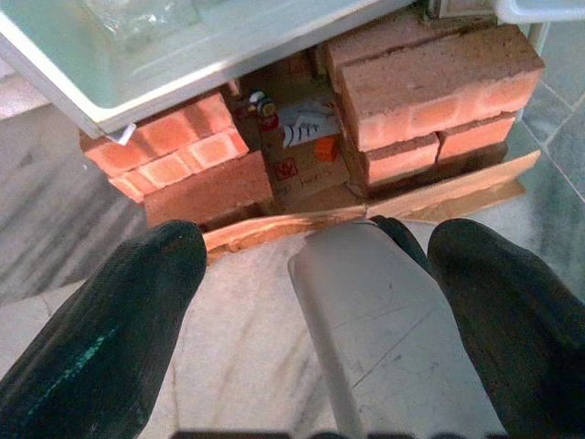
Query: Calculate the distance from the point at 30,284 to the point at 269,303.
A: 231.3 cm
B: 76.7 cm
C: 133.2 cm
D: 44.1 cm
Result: D
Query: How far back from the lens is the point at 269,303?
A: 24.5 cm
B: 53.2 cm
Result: B
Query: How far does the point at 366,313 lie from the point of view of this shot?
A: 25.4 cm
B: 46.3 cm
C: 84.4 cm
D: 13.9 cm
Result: D
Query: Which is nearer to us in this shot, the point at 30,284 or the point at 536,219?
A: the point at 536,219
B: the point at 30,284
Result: A
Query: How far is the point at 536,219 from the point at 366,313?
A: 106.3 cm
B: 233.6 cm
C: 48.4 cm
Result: C
